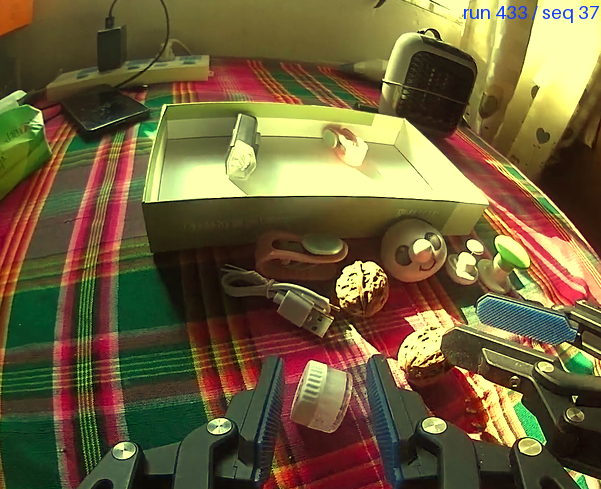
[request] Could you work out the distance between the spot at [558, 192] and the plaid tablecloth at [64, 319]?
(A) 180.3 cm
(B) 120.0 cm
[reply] B
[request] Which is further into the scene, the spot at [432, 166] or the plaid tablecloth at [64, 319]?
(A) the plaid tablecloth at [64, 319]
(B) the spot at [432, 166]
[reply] B
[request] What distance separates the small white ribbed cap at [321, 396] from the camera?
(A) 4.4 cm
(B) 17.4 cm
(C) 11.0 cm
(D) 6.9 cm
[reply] C
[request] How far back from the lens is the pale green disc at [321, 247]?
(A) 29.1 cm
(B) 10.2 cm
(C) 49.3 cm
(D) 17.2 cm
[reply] D
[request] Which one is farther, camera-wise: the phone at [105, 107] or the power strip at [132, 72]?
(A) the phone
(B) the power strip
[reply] B
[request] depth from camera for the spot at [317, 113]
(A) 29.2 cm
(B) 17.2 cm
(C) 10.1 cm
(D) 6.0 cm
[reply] A
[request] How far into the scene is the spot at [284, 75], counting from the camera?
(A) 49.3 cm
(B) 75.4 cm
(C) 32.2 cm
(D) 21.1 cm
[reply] A
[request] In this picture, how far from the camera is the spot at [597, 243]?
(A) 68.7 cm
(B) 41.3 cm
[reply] A
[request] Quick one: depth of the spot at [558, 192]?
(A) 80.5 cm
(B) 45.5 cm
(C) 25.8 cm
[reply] A
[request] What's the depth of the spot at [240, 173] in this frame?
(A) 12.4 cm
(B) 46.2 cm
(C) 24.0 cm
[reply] C
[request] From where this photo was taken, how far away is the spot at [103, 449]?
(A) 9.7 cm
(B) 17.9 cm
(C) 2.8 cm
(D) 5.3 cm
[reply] A
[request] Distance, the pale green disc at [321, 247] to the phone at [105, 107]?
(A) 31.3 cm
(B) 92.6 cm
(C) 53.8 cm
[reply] A
